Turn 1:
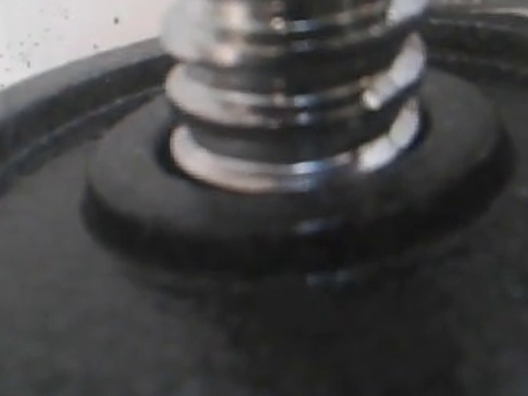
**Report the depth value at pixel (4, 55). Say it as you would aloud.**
Fourteen centimetres.

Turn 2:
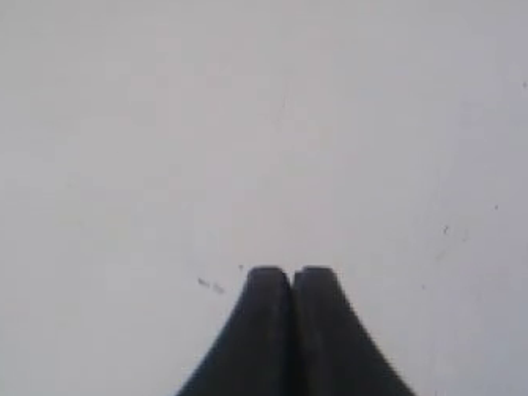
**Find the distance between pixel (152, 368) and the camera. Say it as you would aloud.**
Twenty-nine centimetres.

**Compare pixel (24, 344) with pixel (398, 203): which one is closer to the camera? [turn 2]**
Pixel (24, 344).

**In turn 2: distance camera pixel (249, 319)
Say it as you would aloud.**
Ten centimetres.

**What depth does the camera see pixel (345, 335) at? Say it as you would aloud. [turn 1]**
Seven centimetres.

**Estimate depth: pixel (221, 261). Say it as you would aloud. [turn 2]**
Thirty-three centimetres.

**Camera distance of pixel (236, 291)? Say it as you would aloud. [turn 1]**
Eight centimetres.

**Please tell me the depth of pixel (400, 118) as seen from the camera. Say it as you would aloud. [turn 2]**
Forty-one centimetres.

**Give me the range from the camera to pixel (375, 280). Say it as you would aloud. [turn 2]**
Thirty-two centimetres.

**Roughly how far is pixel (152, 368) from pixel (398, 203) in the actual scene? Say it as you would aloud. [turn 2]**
Thirteen centimetres.

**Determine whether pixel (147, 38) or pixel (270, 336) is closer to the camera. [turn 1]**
Pixel (270, 336).

